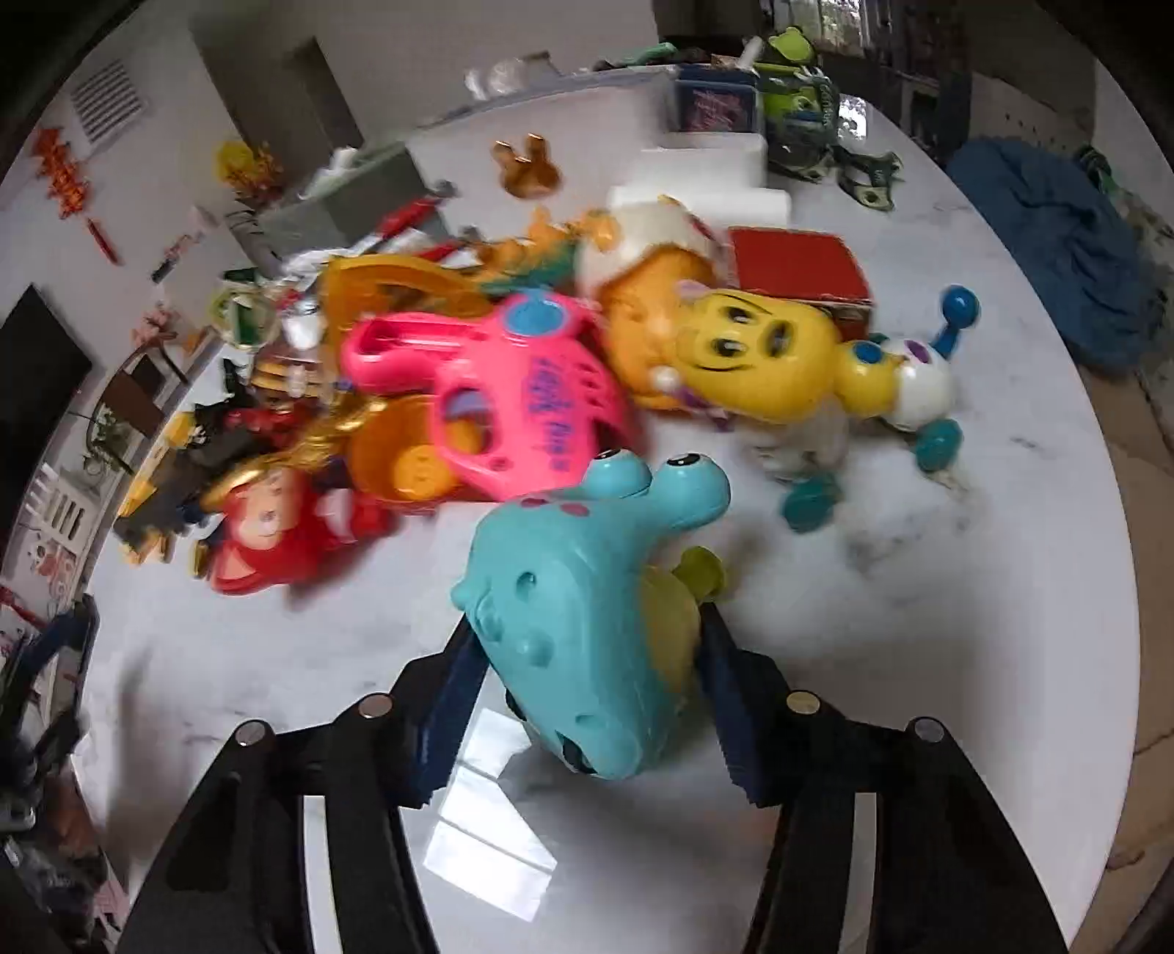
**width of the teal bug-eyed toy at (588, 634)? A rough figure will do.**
5 cm

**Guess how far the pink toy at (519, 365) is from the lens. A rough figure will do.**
14 cm

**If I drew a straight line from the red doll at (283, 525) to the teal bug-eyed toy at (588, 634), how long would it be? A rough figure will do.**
13 cm

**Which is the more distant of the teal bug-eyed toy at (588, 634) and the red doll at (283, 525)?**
the red doll

